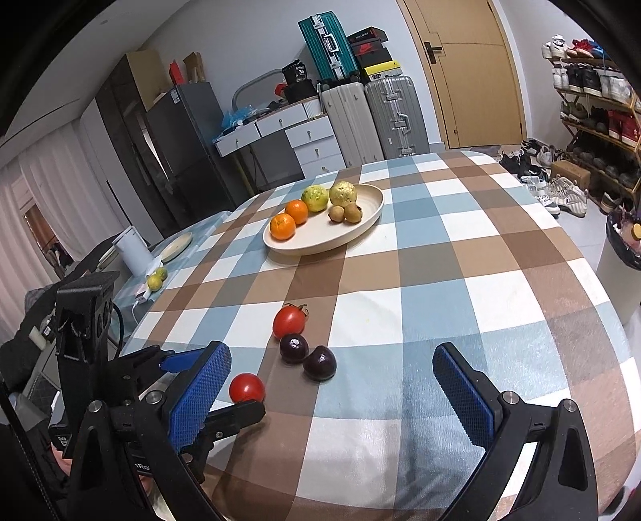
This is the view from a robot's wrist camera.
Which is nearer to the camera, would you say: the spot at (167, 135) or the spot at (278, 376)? The spot at (278, 376).
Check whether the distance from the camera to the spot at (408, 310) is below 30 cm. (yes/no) Yes.
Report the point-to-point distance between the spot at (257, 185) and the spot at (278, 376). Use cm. Around 268.3 cm.
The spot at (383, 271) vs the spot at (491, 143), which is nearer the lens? The spot at (383, 271).
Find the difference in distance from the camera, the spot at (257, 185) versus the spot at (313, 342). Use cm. Around 229.0 cm.
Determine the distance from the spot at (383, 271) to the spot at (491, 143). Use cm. Around 280.9 cm.
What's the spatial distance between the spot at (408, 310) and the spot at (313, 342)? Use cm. Around 9.3 cm.
